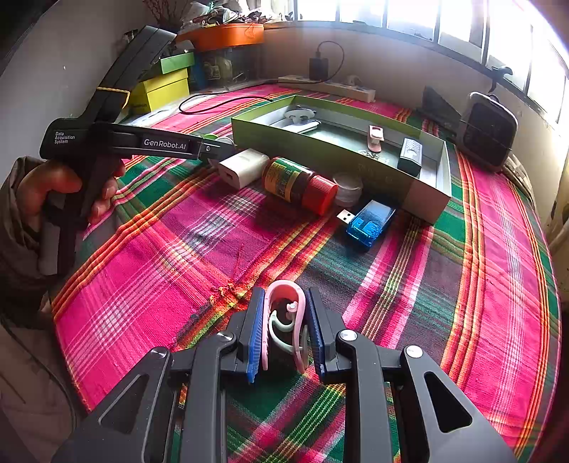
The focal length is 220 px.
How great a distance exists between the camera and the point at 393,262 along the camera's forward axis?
0.144 meters

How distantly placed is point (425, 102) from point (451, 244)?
1.589ft

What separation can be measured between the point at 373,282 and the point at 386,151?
194mm

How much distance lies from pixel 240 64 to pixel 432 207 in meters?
0.692

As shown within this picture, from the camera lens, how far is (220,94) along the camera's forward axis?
18.20 inches

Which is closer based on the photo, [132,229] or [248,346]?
[248,346]

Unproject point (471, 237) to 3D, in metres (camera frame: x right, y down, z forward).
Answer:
(0.186, -0.002, 0.156)

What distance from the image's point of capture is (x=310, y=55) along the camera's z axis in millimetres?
484

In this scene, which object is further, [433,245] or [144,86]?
[144,86]

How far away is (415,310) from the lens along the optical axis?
11.9 cm

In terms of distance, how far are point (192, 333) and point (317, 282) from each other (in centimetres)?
8.3

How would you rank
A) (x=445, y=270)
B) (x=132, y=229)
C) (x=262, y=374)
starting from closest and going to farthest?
(x=262, y=374), (x=445, y=270), (x=132, y=229)

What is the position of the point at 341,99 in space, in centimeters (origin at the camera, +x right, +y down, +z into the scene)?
(13.4, -31.9, 41.4)

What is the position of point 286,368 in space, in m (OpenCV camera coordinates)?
(0.002, 0.069, 0.103)

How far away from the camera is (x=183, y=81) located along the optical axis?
0.454m

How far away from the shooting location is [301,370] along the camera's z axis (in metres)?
0.099

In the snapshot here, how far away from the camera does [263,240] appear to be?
0.158m

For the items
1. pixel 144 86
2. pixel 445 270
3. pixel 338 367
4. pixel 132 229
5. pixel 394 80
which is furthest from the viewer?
pixel 394 80

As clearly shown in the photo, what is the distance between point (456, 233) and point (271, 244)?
0.571ft

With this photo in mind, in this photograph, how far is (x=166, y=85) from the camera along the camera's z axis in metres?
0.416

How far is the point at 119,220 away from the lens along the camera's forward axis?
0.175 m

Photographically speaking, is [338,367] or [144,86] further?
[144,86]

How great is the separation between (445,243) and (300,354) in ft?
0.503
